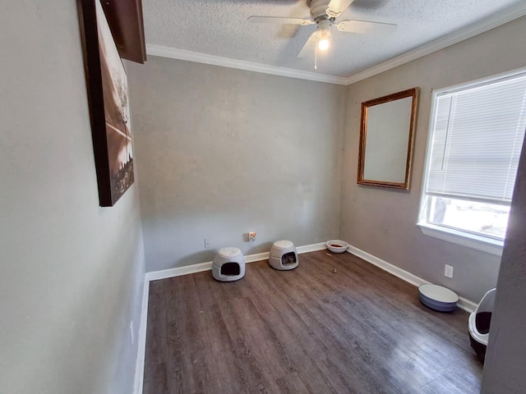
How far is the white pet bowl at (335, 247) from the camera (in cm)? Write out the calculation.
Edges: (325, 245), (348, 245)
Actual span ~ 34.8 cm
Apparent span = 348 - 325 = 23 px
Focal length ~ 230 px
Distance = focal length * actual span / apparent span = 230 * 34.8 / 23 = 348.0 cm
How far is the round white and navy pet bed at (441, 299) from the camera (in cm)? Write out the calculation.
Edges: (418, 289), (458, 301)
Actual span ~ 39.7 cm
Apparent span = sqrt((458 - 418)**2 + (301 - 289)**2) = 42 px
Distance = focal length * actual span / apparent span = 230 * 39.7 / 42 = 217.4 cm
